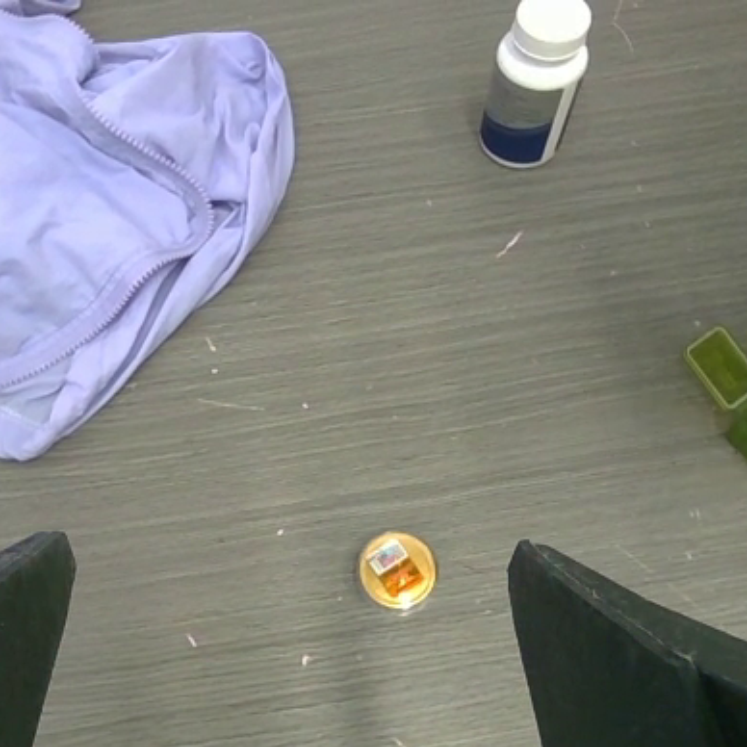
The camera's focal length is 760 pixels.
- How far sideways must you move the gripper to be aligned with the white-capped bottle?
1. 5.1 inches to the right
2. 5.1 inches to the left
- 1
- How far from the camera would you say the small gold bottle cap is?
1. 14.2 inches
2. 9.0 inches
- 1
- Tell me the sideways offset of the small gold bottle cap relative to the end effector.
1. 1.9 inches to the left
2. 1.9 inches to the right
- 2
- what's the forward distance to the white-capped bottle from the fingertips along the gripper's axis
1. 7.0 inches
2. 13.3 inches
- 2
